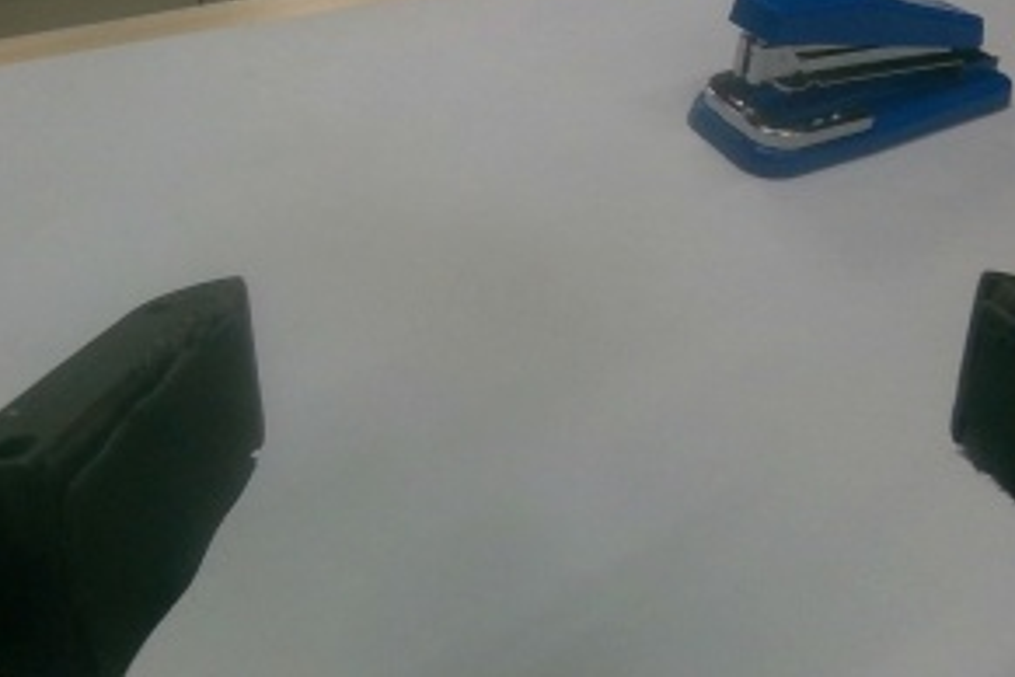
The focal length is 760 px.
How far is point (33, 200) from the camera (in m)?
0.268
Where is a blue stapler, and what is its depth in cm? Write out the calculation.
Position in the image: (859, 71)
Edge pixels: (697, 103), (977, 19)
Size in pixels = sqrt((977 - 697)**2 + (103 - 19)**2) = 292 px
Actual size ~ 11.5 cm
Distance = focal length * actual size / size in pixels = 760 * 11.5 / 292 = 29.9 cm
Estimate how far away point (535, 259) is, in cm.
24.2
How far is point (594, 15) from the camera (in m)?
0.387
